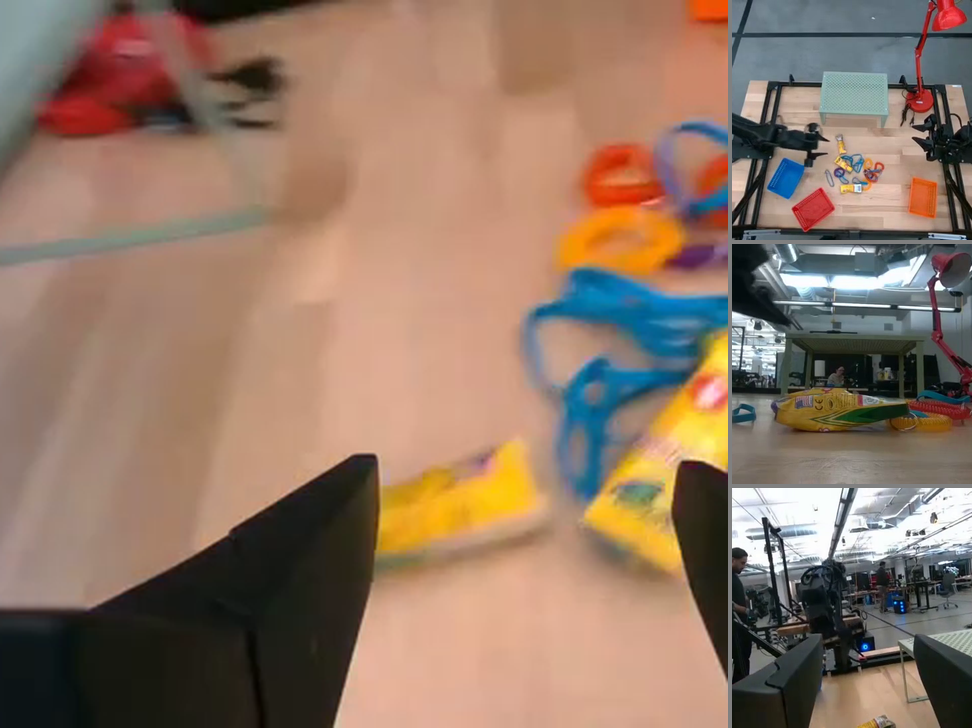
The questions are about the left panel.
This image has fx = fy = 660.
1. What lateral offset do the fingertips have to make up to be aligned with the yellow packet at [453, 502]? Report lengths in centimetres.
left: 1.3
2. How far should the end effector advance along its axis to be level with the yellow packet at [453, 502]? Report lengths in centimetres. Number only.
10.3
